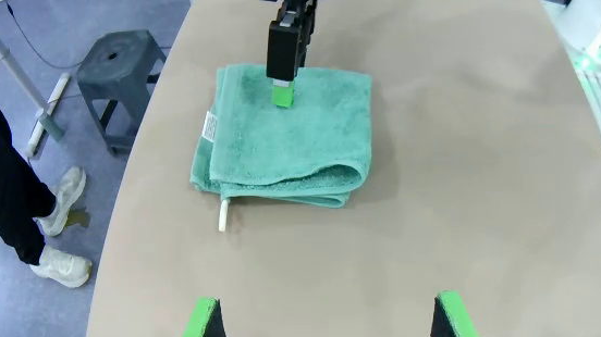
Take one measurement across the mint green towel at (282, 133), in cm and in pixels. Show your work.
Real span ≈ 16.5 cm
Endpoints: (215, 128), (370, 141)
Apparent span = √((370 - 215)² + (141 - 128)²) = 156 px
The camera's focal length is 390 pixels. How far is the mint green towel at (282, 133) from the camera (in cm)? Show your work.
Distance from the camera = focal length × real span / apparent span = 390 × 16.5 / 156 = 41.2 cm
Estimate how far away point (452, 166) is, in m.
0.414
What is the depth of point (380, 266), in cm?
36.4
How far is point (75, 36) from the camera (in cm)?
192.8
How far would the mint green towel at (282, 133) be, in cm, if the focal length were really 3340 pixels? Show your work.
Distance from the camera = focal length × real span / apparent span = 3340 × 16.5 / 156 = 353.3 cm
